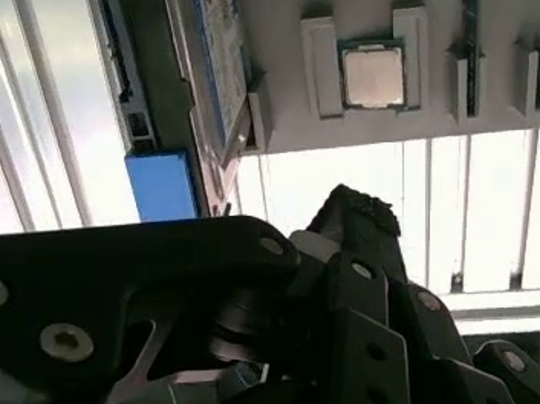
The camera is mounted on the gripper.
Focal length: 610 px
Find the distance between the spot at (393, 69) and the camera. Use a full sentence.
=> From the viewpoint of this photo, the spot at (393, 69) is 32.7 cm away.
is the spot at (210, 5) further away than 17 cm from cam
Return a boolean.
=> true
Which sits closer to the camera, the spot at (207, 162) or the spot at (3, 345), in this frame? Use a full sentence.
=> Between the spot at (207, 162) and the spot at (3, 345), the one closer to the camera is the spot at (3, 345).
